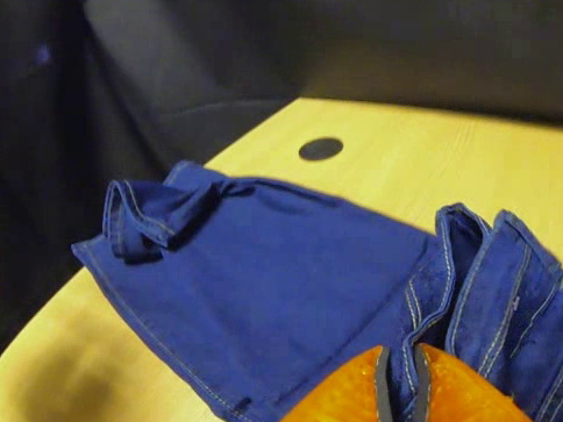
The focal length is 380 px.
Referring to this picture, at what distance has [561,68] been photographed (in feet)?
0.976

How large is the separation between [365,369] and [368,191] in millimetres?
268

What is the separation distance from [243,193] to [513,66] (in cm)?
34.1

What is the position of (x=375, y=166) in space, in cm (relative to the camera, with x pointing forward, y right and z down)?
(39.8, 10.2, -5.5)

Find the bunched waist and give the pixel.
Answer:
(487, 260)

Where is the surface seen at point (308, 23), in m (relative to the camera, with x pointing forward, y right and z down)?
(0.434, 0.019, -0.275)

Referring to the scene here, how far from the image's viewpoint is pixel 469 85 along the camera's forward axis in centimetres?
38.7

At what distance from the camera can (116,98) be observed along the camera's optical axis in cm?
69.4

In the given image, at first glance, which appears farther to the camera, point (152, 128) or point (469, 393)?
point (152, 128)

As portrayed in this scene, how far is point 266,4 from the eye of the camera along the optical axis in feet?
1.435

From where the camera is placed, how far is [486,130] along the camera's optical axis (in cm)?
39.6

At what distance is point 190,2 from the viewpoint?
0.499 metres

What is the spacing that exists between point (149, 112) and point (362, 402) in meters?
0.715

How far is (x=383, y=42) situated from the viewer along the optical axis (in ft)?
1.327

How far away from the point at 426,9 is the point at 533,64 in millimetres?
144

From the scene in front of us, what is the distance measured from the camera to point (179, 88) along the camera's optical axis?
2.047 ft

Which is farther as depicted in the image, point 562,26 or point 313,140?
point 313,140

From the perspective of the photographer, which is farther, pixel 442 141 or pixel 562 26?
pixel 442 141
